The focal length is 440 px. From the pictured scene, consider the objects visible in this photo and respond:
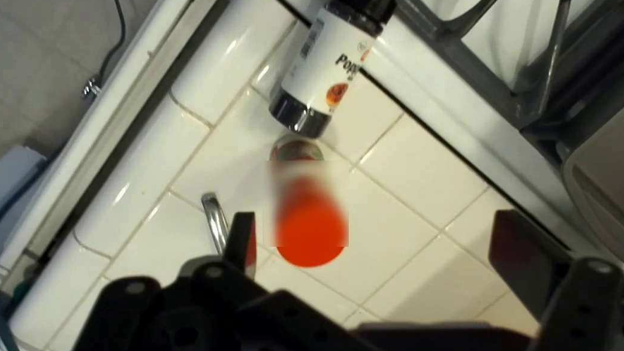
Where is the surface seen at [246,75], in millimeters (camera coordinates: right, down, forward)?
(-49, -75, 325)

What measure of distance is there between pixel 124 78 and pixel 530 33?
0.339 meters

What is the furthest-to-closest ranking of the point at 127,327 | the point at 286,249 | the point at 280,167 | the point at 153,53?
the point at 153,53, the point at 280,167, the point at 286,249, the point at 127,327

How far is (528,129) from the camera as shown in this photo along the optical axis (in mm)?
371

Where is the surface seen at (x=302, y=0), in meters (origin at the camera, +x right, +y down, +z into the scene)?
(-0.007, -0.123, 0.307)

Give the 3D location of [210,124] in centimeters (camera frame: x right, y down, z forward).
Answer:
(-7.9, -4.0, 34.0)

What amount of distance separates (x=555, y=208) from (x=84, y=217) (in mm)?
423

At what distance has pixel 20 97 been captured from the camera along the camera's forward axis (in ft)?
3.923

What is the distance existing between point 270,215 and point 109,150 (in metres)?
0.165

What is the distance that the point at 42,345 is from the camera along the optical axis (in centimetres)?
42.1

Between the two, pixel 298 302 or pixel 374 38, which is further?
pixel 374 38

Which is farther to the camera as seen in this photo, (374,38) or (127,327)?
(374,38)

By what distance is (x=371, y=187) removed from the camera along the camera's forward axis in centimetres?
38.0

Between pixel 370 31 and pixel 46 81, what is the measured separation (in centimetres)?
119.8

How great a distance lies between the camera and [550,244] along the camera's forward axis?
0.430ft

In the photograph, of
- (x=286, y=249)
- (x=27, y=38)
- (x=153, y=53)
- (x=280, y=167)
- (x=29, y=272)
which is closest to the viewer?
(x=286, y=249)

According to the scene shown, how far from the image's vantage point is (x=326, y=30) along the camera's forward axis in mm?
284

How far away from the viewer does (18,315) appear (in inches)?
15.89

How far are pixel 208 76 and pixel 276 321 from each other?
26.4cm

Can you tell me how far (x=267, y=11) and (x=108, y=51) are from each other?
1030 mm

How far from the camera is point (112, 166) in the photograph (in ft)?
1.237

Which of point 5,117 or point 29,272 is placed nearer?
point 29,272

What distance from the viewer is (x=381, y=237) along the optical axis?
40.4 centimetres
